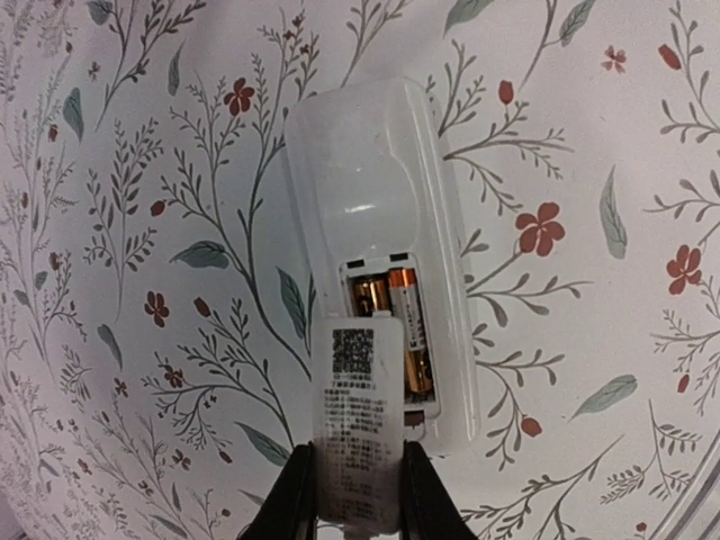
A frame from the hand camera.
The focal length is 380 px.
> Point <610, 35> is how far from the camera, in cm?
10.0 centimeters.
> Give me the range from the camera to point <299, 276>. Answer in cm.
14.5 centimeters.
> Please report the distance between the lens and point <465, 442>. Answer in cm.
12.0 centimeters.
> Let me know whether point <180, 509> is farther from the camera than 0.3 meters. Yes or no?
No.
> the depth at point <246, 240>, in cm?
14.8 centimeters.
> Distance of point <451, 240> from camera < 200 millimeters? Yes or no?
Yes.
